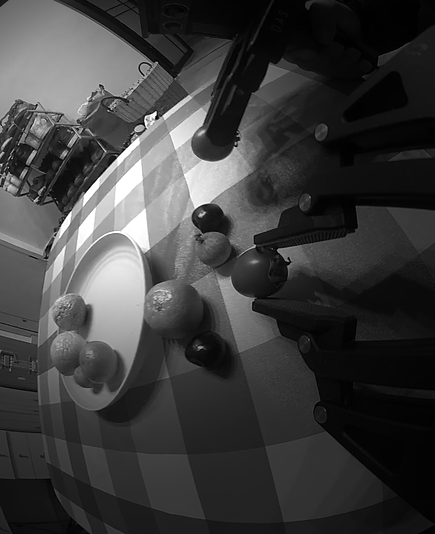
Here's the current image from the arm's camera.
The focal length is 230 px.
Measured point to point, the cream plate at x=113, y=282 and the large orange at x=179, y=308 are 14.4 cm apart.
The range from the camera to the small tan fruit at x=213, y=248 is 16.1 cm.
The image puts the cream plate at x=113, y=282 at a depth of 25.4 cm.
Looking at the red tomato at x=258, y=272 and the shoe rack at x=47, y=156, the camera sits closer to the red tomato.
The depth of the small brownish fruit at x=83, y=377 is 19.3 cm.
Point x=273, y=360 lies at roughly 13.1 cm from the camera.
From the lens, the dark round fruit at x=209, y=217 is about 17.7 cm away.
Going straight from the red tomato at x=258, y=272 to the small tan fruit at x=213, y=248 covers 5.3 cm.
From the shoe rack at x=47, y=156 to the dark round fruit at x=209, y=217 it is 174.6 cm.
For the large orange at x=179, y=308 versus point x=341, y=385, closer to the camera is point x=341, y=385.
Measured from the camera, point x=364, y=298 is 11.3 cm away.
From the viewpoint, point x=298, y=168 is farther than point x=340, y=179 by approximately 10.1 cm.
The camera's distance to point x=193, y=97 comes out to 33.2 cm.
